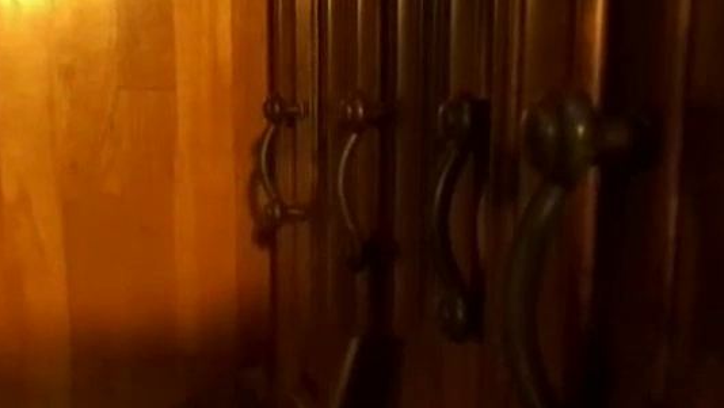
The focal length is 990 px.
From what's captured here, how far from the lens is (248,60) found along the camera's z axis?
0.979 metres

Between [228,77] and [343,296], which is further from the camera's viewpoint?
[228,77]

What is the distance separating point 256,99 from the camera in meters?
0.986

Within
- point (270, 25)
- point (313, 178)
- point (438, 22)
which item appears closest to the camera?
point (438, 22)

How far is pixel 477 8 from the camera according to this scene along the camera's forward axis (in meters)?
0.403

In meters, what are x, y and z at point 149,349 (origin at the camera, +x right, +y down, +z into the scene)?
(-0.203, 0.142, 0.985)

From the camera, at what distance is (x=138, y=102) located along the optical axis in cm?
95.8

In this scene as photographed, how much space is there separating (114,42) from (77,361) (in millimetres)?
299

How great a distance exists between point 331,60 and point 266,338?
0.396 meters

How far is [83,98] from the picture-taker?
946 millimetres

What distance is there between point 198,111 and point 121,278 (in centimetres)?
17.4

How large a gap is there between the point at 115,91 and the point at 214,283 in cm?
20.2

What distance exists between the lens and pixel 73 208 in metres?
0.954

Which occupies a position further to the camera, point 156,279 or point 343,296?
point 156,279

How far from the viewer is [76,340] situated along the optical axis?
967 millimetres

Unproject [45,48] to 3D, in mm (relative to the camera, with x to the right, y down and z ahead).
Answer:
(-278, -136, 933)

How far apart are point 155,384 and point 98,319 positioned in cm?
8.4

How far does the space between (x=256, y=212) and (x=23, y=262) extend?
0.215 meters

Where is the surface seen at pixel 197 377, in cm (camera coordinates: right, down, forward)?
(-16.1, 17.3, 99.9)

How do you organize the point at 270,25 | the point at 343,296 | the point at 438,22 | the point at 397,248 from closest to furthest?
the point at 438,22 < the point at 397,248 < the point at 343,296 < the point at 270,25

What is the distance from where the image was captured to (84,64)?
942mm

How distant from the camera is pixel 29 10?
92.6 centimetres
